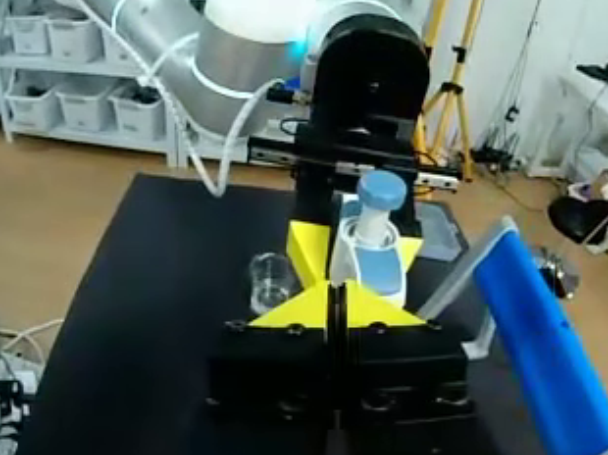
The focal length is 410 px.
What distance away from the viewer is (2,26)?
1904 millimetres

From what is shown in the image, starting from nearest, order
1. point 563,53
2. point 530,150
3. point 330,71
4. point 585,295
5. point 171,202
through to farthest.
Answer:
point 330,71 < point 171,202 < point 585,295 < point 563,53 < point 530,150

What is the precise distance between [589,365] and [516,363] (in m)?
0.077

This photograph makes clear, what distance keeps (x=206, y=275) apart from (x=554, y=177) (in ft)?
8.967

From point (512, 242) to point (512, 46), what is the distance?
2.369m

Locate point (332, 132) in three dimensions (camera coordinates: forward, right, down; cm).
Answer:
(24.6, 1.7, -5.8)

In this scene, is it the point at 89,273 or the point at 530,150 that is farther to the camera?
the point at 530,150

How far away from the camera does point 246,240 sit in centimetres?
74.7

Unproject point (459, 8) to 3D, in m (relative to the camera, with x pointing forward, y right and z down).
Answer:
(2.004, 0.894, -1.225)

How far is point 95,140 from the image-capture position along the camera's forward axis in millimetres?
2089

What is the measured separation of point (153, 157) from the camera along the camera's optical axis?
7.206ft

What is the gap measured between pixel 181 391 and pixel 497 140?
2.698 meters

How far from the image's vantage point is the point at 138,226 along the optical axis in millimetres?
729

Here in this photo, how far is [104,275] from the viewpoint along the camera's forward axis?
630 mm

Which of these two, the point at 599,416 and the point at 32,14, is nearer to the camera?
the point at 599,416

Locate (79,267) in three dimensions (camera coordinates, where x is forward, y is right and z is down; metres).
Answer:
(1.547, -0.929, 0.211)

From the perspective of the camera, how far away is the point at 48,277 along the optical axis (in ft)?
4.835

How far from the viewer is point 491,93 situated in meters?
2.380

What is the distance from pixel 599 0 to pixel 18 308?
3.619 metres

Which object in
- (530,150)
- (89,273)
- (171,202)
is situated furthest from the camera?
(530,150)

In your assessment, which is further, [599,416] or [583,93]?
[583,93]

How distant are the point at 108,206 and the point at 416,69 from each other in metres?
1.910

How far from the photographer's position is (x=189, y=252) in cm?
70.3
